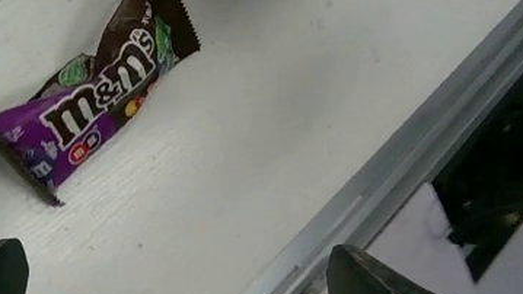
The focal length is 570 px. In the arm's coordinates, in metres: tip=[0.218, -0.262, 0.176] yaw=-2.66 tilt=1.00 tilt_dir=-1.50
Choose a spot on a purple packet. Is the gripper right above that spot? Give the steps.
Purple packet: at (48, 136)
Spot straight below the gripper: (20, 223)
Error right in the picture ≈ 0.005 m
Error up in the picture ≈ 0.042 m
Picture right, in the arm's axes = (cos(yaw), sin(yaw)) = (cos(-2.66), sin(-2.66)) = (-0.886, -0.463)
Picture up, in the arm's axes = (-sin(yaw), cos(yaw)) = (0.463, -0.886)
Move = error right · picture right + error up · picture up = 0.005 · (-0.886, -0.463) + 0.042 · (0.463, -0.886) = (0.015, -0.040) m
Goal = tip + move = (0.218, -0.262) + (0.015, -0.040) = (0.233, -0.302) m
Length of the move = √(0.015² + (-0.040)²) = 0.043 m
Lined up (within 0.02 m)? 0.043 ≥ 0.02, so no
